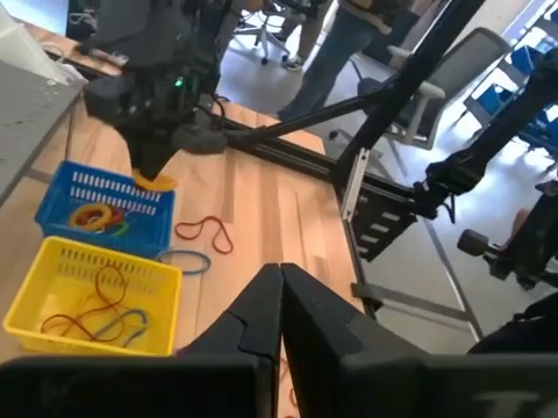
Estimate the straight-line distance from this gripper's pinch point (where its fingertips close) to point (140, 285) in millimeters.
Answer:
374

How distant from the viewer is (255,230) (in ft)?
2.071

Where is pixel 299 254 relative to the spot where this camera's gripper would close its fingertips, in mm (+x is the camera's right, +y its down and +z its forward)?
(32, 57, 531)

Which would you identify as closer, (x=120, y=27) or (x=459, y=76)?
(x=120, y=27)

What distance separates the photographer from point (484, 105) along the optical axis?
4.429m

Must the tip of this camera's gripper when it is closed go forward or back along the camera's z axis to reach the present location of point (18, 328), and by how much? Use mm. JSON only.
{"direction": "forward", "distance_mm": 220}

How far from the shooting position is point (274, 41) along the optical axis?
350.5 cm

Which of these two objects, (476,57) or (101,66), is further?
(476,57)

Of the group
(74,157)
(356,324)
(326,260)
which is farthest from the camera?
(326,260)

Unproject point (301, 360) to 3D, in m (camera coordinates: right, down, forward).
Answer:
(0.005, 0.033, 0.082)

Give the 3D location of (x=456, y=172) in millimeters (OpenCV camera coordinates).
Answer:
(383, -79, 848)

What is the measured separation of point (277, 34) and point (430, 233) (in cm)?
222.9

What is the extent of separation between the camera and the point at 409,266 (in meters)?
2.389

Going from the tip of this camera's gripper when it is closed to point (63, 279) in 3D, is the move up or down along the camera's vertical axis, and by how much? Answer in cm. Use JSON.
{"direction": "down", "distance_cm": 6.1}

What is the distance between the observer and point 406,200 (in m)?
0.917

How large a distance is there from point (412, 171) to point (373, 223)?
7.978 feet

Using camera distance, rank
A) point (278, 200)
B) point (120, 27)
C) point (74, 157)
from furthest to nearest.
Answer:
1. point (278, 200)
2. point (74, 157)
3. point (120, 27)

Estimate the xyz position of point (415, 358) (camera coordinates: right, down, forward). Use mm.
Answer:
(14, 16, 40)

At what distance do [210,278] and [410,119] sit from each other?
2262 millimetres

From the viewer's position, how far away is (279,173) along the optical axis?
0.786 m

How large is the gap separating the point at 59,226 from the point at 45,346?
129 millimetres

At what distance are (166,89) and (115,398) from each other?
382mm

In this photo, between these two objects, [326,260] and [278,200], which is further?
[278,200]

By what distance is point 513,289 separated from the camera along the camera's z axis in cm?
277.4

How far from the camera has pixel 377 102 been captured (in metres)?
0.725

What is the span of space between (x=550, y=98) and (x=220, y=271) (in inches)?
26.40

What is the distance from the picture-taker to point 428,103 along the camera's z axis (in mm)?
2449
